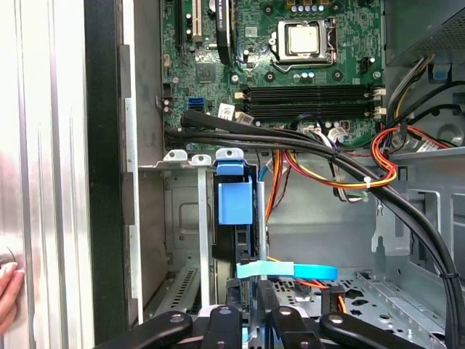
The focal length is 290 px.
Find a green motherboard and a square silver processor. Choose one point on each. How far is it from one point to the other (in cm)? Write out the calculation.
Green motherboard: at (194, 73), depth ≈ 32.1 cm
Square silver processor: at (302, 38), depth ≈ 31.3 cm
Gap in the image plane ≈ 12.5 cm
Depth gap = 32.1 - 31.3 = 0.8 cm
Total distance = sqrt(gap in the image plane^2 + depth gap^2) = sqrt(12.5^2 + 0.8^2) = 12.5 cm
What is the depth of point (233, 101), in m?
0.319
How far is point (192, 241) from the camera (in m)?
0.337
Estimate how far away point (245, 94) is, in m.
0.306
